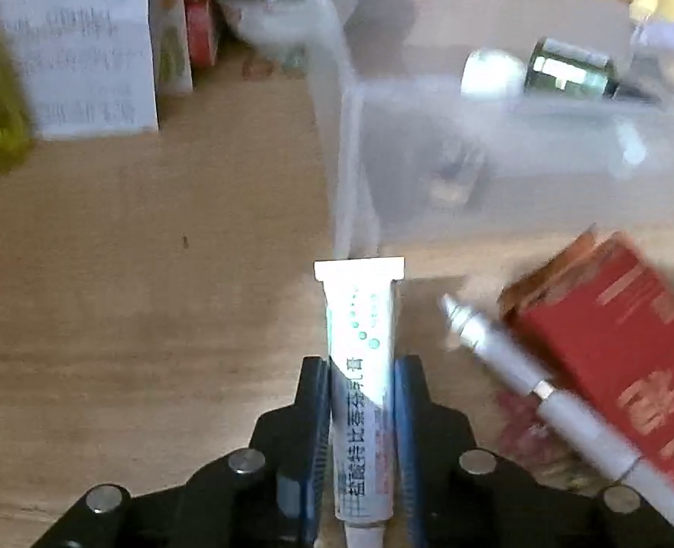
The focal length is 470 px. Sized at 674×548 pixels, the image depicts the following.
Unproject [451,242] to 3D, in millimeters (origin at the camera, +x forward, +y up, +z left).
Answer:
(198, 14, -49)

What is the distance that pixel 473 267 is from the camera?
190 millimetres

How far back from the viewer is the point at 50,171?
0.23m

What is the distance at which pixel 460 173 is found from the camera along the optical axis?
16.3 centimetres

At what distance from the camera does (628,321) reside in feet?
0.44

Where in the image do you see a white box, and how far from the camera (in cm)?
[82, 20], 19.3 cm

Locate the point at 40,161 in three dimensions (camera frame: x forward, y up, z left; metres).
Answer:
(0.231, 0.063, 0.175)

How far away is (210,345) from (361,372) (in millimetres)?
71

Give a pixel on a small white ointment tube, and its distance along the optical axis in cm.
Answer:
(363, 395), 11.5 cm

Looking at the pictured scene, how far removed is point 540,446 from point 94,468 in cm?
14.8

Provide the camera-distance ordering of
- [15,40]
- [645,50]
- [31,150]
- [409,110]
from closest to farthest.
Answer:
[409,110], [15,40], [31,150], [645,50]

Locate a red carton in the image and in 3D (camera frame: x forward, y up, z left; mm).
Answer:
(656, 387), at (125, -38, -103)

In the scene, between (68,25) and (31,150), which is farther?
(31,150)

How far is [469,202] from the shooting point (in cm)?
17.8

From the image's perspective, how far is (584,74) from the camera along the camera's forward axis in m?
0.24

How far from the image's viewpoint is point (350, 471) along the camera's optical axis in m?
0.11

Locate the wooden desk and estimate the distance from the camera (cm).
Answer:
(59, 372), 15.3 cm

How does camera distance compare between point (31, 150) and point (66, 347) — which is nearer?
point (66, 347)

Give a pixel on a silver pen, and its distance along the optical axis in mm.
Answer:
(571,418), 126 mm

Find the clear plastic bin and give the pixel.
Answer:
(556,158)

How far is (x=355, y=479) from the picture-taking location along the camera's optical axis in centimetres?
11.2

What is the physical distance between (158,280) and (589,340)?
16.1 centimetres

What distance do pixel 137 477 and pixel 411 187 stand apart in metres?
0.14
